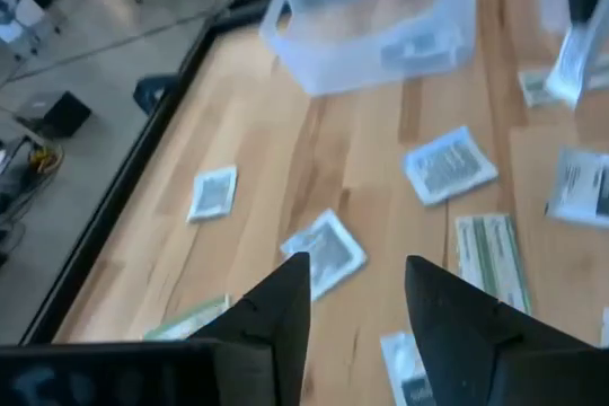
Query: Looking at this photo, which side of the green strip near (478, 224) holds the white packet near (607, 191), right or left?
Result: right
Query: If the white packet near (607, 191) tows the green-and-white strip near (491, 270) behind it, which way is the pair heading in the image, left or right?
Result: right
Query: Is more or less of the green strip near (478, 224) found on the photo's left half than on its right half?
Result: less
